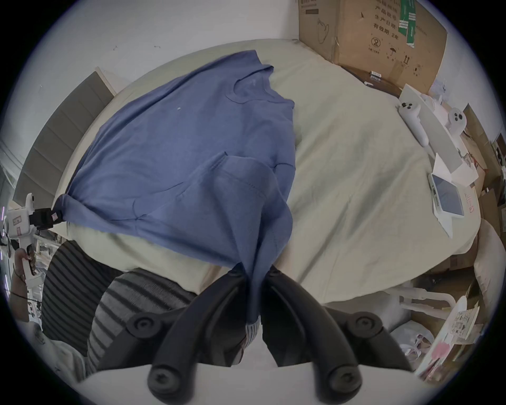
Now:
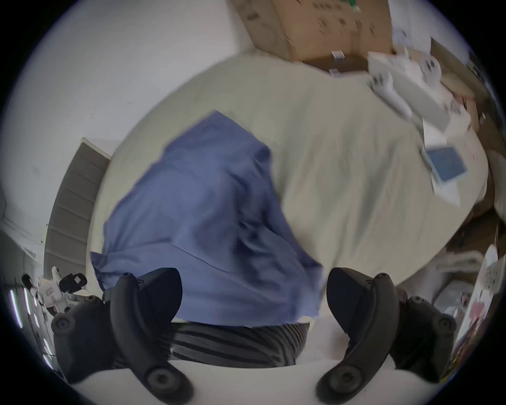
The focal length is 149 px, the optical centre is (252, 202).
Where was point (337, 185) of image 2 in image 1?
[347, 163]
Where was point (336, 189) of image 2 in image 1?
[346, 167]
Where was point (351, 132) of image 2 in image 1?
[372, 129]
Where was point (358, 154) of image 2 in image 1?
[374, 148]
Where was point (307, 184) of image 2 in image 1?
[317, 151]
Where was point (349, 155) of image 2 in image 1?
[364, 144]
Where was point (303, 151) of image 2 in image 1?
[321, 124]
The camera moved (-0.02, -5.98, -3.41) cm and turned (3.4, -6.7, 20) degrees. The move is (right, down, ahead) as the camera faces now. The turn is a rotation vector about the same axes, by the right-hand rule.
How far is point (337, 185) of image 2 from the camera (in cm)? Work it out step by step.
In image 1: (347, 163)
Lens distortion: too large to triangulate
Depth by eye ≈ 19.0 cm
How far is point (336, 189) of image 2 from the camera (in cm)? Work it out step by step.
In image 1: (346, 167)
Lens distortion: too large to triangulate
Depth by eye ≈ 18.8 cm
